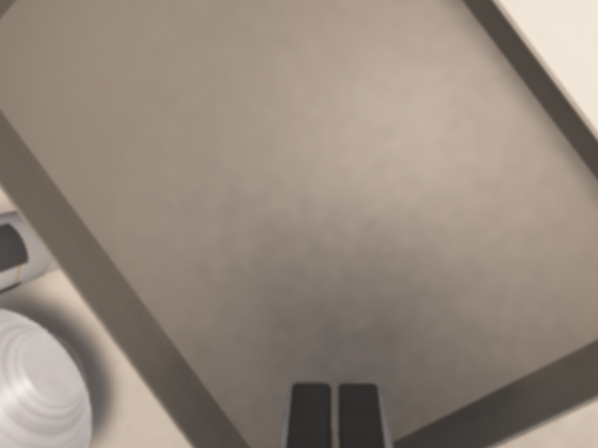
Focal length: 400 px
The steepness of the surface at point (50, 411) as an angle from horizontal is 42°.
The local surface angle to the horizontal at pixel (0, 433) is 44°.
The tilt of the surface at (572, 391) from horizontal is 90°.
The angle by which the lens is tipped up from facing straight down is 20°.
